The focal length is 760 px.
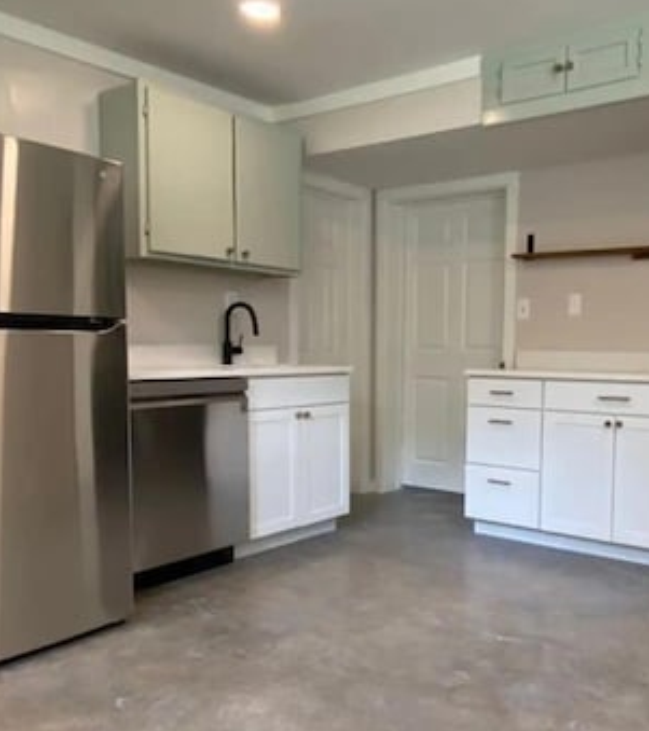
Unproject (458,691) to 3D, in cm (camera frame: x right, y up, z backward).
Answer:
(40, -96, -218)

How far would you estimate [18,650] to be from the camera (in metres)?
2.52

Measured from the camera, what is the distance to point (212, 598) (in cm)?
311

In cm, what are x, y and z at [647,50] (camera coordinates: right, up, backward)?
(130, 126, -297)

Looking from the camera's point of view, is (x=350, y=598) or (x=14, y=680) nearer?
(x=14, y=680)

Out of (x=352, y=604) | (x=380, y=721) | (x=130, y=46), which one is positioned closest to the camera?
(x=380, y=721)

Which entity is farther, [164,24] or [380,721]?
[164,24]

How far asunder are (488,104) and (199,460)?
6.73 feet

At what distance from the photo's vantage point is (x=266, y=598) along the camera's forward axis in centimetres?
308

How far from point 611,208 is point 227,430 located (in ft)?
7.80

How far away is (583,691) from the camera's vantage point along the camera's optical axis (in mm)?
2128

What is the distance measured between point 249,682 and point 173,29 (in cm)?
269

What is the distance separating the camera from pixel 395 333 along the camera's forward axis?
17.3ft

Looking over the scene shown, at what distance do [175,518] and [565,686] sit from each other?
1.77 meters

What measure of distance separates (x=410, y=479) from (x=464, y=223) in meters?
1.80

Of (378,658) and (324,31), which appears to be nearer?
(378,658)

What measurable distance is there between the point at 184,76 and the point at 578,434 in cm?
267

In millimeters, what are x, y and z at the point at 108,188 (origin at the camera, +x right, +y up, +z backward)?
(-697, 583, -2728)

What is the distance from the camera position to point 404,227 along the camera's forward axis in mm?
5225

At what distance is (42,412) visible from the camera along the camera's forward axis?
256 centimetres

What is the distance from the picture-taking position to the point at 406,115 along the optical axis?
3.85m

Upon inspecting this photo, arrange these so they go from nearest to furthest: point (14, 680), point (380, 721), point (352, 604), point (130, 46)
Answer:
1. point (380, 721)
2. point (14, 680)
3. point (352, 604)
4. point (130, 46)

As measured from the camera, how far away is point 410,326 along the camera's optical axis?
5247 millimetres
